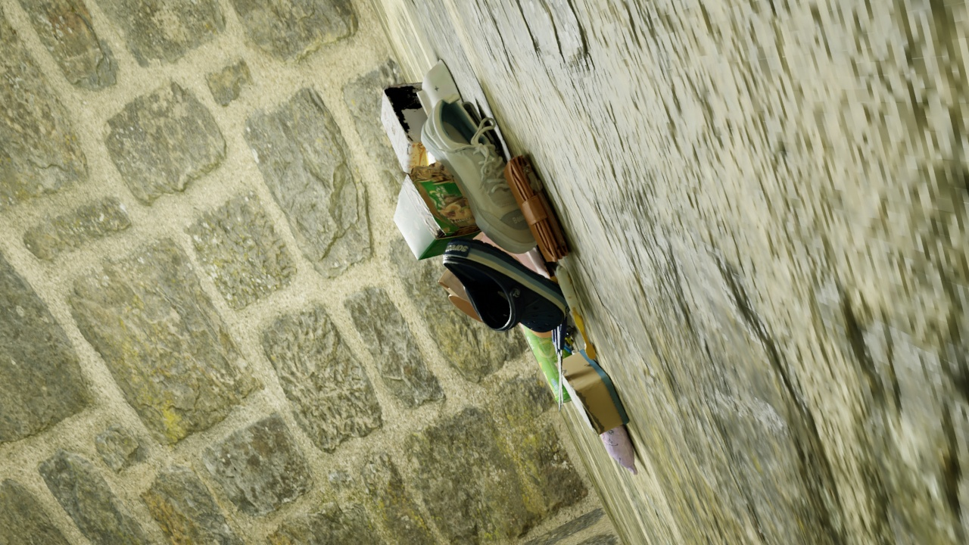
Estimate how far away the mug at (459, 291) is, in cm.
107.7
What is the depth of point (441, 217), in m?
0.938
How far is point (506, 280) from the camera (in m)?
0.935
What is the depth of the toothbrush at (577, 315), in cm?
97.2
